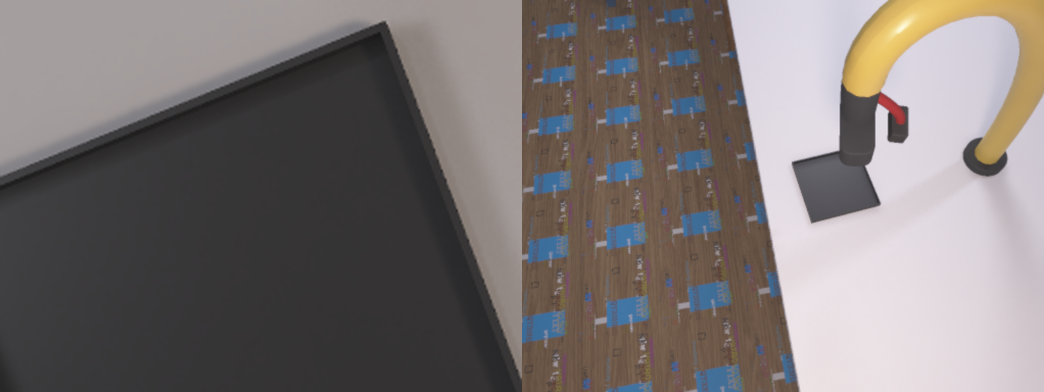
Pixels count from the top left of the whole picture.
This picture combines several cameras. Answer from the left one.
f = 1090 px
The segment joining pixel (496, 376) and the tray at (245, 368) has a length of 70 mm.
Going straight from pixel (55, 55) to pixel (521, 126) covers 132 mm.
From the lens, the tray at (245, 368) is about 305 mm away.
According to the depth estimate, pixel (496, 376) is 292 mm from the camera.
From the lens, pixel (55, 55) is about 317 mm away.
